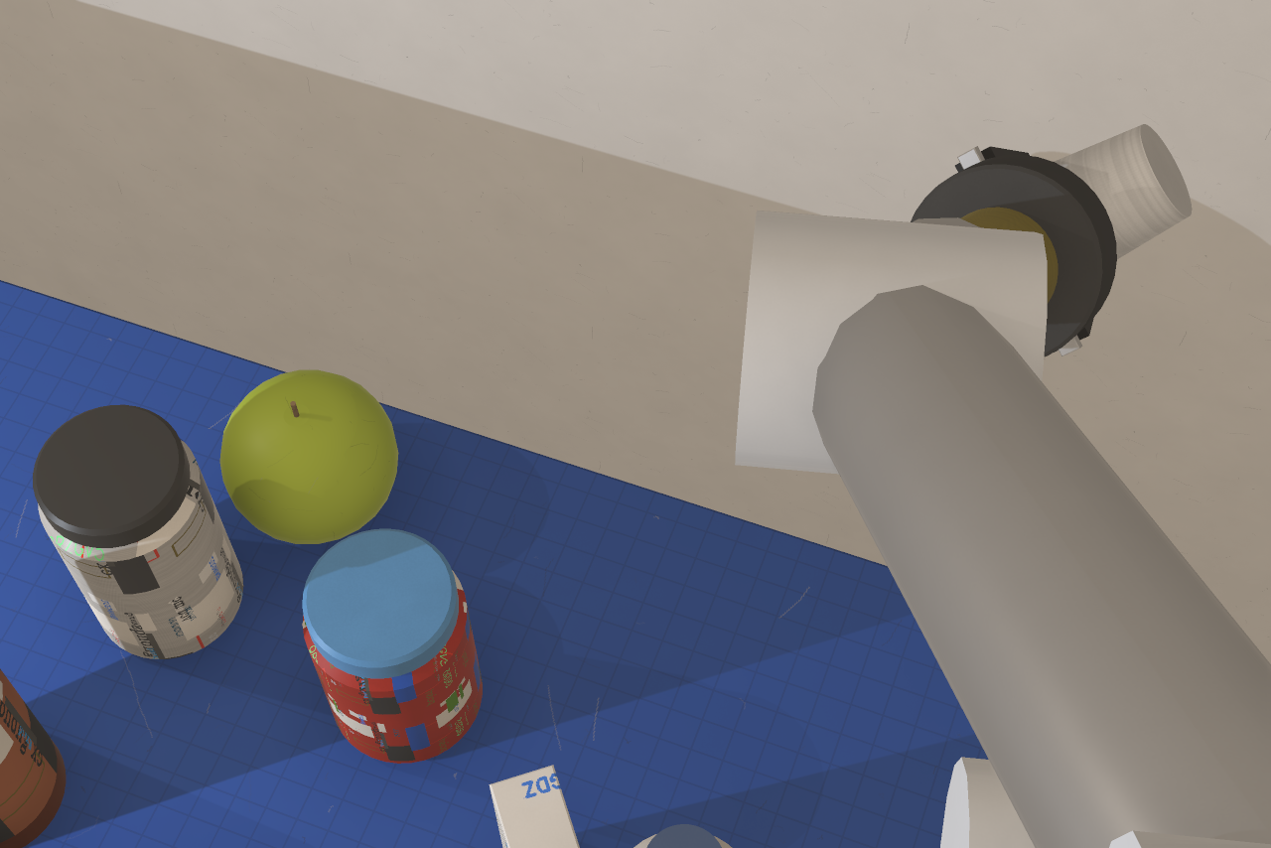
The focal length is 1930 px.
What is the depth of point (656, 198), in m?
1.322
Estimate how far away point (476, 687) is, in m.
0.863
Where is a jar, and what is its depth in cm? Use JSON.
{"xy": [392, 644], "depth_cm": 78.7}
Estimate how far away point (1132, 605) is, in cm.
44.7
